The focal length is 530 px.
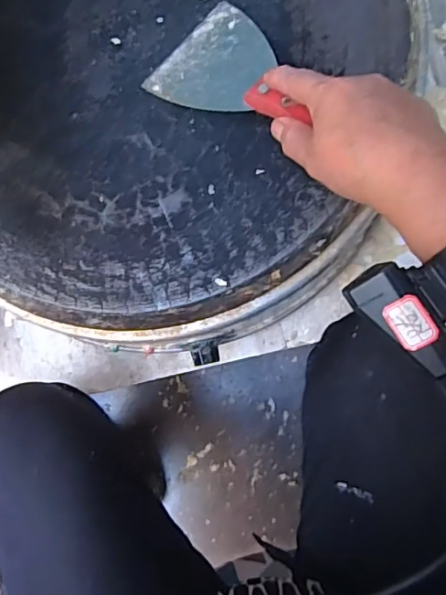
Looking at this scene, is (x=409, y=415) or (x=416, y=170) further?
(x=409, y=415)

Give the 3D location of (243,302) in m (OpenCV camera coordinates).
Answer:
(0.015, 0.006, 0.473)

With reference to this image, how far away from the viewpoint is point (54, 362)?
0.638 meters

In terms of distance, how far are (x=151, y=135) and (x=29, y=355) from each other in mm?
330

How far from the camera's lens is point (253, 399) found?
2.872ft

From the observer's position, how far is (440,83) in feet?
2.100

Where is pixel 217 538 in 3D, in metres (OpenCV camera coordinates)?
(-0.014, 0.390, 0.853)

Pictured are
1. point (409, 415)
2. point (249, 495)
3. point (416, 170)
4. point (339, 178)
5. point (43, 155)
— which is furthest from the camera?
point (249, 495)

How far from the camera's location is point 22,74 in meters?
0.475

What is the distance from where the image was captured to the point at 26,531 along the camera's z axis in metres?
0.435

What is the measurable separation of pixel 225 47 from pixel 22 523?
1.416 ft

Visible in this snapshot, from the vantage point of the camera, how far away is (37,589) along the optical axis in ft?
1.414

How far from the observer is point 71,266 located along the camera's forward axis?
1.534 feet

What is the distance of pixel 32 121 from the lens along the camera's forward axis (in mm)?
472

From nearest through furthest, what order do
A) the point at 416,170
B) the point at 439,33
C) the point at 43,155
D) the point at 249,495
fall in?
the point at 416,170 < the point at 43,155 < the point at 439,33 < the point at 249,495

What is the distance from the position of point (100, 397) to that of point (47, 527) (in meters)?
0.485

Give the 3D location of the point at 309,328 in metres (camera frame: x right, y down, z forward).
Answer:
(0.094, 0.037, 0.616)

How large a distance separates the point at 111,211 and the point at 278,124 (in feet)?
0.542

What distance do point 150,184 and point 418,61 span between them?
0.258 metres

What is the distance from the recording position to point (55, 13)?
18.66 inches

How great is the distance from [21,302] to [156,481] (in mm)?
494

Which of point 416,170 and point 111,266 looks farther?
point 111,266
